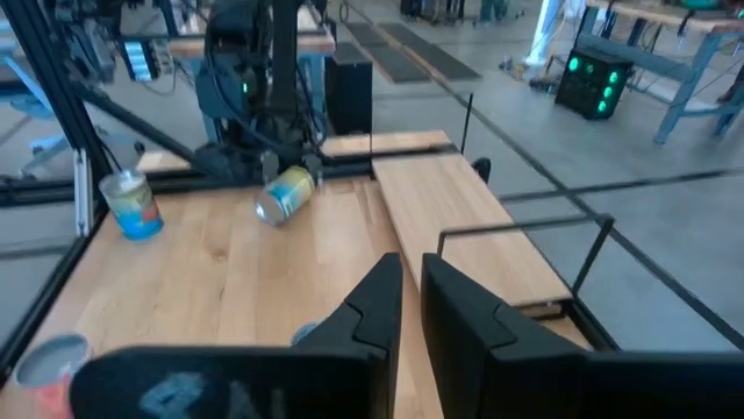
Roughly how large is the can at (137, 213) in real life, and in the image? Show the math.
Real size ≈ 11.6 cm
Edge pixels: (117, 173), (149, 237)
Size in pixels = sqrt((149 - 117)^2 + (237 - 173)^2) = 72 px
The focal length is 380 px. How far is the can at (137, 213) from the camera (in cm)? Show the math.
Depth = focal length * real size / size in pixels = 380 * 11.6 / 72 = 61.2 cm
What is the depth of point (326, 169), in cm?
81.0
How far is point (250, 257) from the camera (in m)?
0.614
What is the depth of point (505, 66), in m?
4.534
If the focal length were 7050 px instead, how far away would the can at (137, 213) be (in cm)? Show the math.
Depth = focal length * real size / size in pixels = 7050 * 11.6 / 72 = 1135.8 cm
